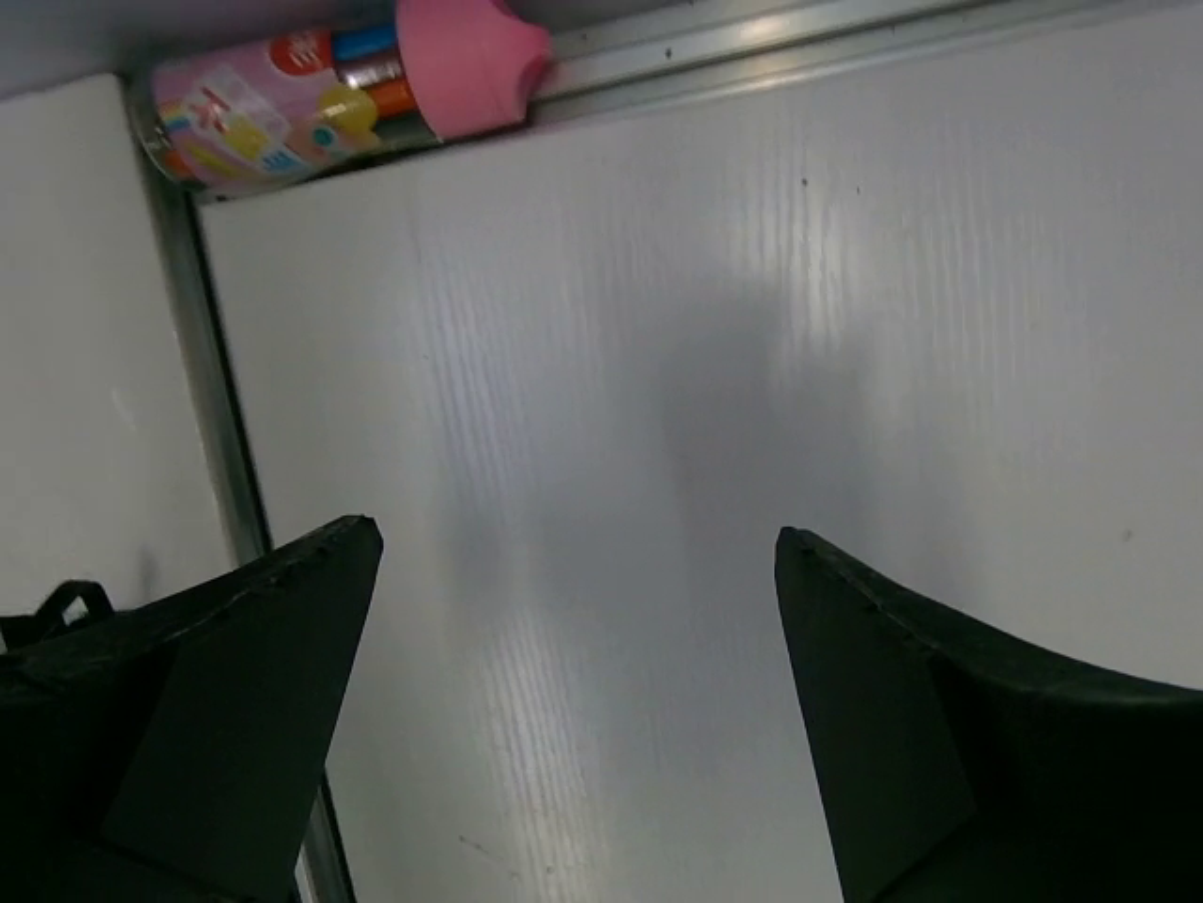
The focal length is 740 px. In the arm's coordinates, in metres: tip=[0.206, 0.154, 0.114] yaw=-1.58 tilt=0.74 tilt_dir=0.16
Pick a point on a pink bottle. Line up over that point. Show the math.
Pink bottle: pixel (348, 85)
Spot straight below the gripper: (631, 459)
Error right in the picture ~ -0.086 m
Error up in the picture ~ 0.117 m
Picture right, in the arm's axes = (cos(yaw), sin(yaw)) = (cos(-1.58), sin(-1.58)) = (-0.009, -1.000)
Picture up, in the arm's axes = (-sin(yaw), cos(yaw)) = (1.000, -0.009)
Move = error right * picture right + error up * picture up = -0.086 * (-0.009, -1.000) + 0.117 * (1.000, -0.009) = (0.118, 0.085) m
New position = tip + move = (0.206, 0.154) + (0.118, 0.085) = (0.324, 0.239) m
Distance to move = sqrt(0.118**2 + 0.085**2) = 0.145 m
Already lined up (within 0.02 m)? 0.145 >= 0.02, so no
